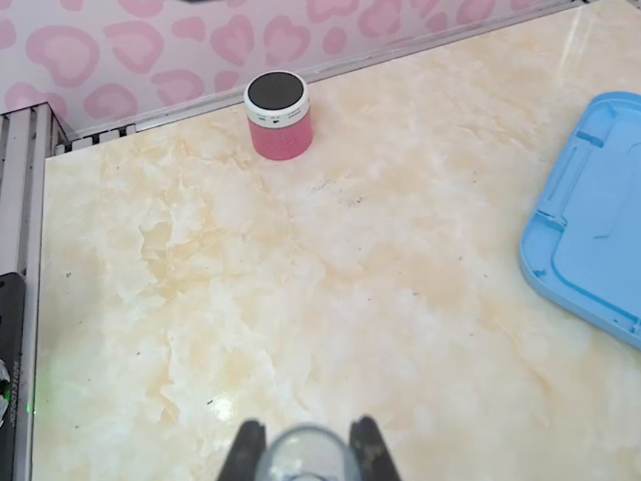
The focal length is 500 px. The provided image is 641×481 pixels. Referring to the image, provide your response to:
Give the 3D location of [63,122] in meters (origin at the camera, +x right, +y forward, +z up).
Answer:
(-0.307, 0.570, 0.132)

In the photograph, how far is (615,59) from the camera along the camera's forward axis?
0.538 meters

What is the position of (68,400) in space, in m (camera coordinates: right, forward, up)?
(-0.179, 0.366, -0.104)

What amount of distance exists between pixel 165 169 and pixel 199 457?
0.251 meters

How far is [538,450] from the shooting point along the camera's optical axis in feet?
1.104

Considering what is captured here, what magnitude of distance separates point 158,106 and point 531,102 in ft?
1.407

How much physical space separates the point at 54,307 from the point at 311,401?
22.0cm

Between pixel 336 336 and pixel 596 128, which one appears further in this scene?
pixel 596 128

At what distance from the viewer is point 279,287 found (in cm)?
40.6

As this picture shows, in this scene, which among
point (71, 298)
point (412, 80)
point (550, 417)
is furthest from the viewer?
point (412, 80)

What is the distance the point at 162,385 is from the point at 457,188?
0.937 feet

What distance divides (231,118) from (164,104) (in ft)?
0.439

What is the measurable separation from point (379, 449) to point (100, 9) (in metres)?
0.534

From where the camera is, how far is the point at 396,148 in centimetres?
48.2

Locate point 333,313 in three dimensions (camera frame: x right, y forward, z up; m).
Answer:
(0.009, 0.392, -0.050)

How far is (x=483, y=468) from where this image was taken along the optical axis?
33.2 centimetres

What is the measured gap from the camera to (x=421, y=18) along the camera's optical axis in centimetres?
63.2

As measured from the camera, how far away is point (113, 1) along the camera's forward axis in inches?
19.17

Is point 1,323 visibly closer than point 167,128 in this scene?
Yes

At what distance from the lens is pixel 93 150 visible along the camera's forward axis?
1.641ft

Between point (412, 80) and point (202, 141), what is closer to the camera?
point (202, 141)

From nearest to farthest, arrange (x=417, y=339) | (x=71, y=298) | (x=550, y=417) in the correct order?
(x=550, y=417) → (x=417, y=339) → (x=71, y=298)

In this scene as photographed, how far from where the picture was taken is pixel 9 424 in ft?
1.144
